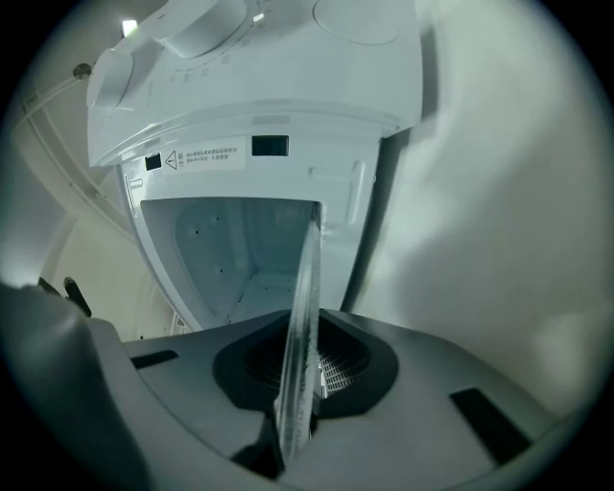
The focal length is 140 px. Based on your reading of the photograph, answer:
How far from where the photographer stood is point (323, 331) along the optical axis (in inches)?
3.47

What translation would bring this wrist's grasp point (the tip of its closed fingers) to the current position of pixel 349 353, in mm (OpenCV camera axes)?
(29, 9, -39)

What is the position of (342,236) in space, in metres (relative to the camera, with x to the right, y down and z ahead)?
(0.023, -0.004, 0.098)

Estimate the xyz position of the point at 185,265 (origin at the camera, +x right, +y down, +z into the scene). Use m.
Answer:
(-0.165, 0.031, 0.159)

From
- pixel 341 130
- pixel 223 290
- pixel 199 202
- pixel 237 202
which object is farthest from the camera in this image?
pixel 237 202

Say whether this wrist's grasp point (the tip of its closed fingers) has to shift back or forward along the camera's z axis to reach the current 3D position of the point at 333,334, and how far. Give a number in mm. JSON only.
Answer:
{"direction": "back", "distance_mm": 26}

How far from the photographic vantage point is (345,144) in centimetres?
7.0

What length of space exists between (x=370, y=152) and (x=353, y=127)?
1.8 cm

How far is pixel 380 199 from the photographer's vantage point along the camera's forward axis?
0.109 meters

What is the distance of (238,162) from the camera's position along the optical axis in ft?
0.247

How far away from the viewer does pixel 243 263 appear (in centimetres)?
36.9

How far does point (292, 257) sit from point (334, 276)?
0.299 meters

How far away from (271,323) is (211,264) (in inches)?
9.11

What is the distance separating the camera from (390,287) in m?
0.091

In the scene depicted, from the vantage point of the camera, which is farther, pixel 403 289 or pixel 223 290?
pixel 223 290

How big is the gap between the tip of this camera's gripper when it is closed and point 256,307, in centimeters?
26.0

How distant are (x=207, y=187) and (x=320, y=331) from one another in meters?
0.125

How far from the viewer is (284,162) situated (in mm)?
76

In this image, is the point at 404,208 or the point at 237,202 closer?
the point at 404,208

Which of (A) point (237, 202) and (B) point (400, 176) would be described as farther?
(A) point (237, 202)

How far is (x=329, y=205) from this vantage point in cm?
8.8

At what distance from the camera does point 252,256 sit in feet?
1.320

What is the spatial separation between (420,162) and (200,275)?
291 mm

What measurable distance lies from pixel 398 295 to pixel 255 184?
114mm

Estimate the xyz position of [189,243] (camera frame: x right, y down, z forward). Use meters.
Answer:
(-0.173, 0.002, 0.176)

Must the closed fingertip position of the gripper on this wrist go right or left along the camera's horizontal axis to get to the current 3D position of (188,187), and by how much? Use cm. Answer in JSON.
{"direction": "left", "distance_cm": 7.8}

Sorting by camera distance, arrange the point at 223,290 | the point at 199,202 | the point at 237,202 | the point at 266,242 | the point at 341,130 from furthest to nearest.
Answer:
the point at 266,242 → the point at 237,202 → the point at 223,290 → the point at 199,202 → the point at 341,130
